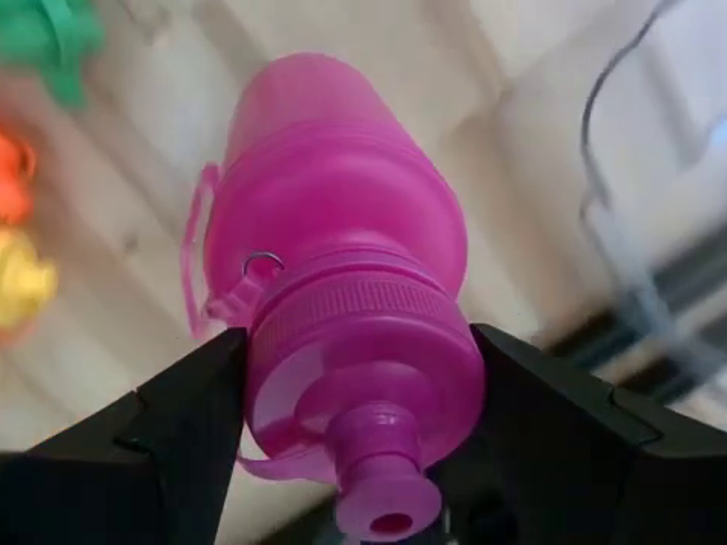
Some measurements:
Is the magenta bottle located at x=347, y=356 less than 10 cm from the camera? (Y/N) Y
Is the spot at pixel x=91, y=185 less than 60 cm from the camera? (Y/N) Y
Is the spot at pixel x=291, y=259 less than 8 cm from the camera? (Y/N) N
